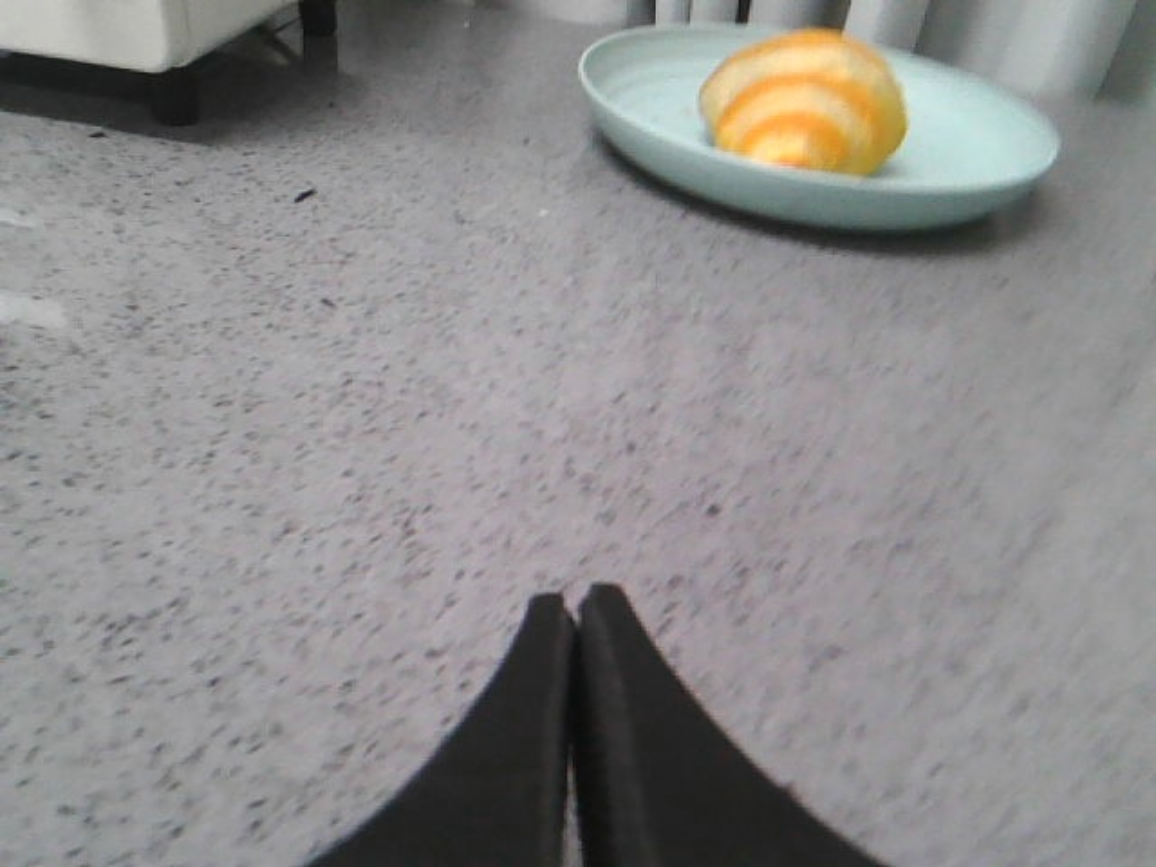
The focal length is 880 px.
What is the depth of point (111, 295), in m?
0.249
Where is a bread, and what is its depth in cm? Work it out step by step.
Pixel: (808, 98)
Opposite edges: (704, 84), (903, 109)
Apparent span = sqrt((903 - 704)^2 + (109 - 84)^2) = 201 px
Real span: about 8.1 cm
Distance = focal length * real span / apparent span = 880 * 8.1 / 201 = 35.5 cm
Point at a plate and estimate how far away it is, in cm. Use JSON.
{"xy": [978, 145], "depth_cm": 40.6}
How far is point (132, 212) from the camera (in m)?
0.290
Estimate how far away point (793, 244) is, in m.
0.328
